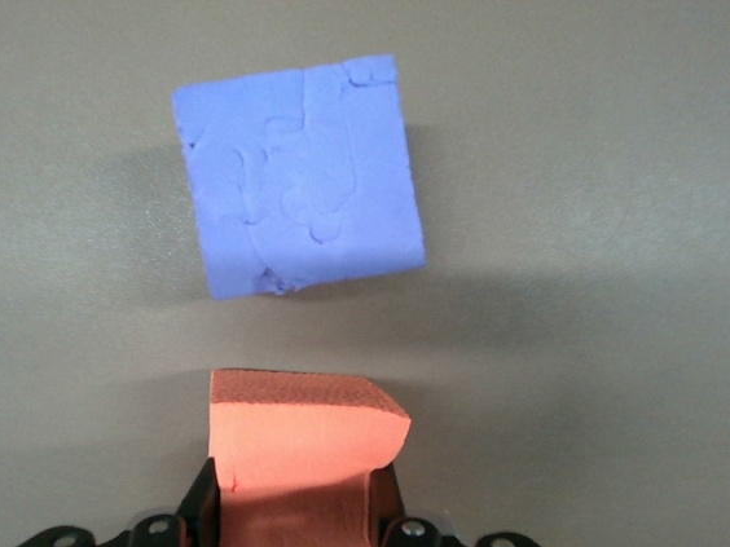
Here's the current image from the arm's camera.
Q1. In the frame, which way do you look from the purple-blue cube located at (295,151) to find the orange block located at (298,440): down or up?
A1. down

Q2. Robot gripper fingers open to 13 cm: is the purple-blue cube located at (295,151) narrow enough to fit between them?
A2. yep

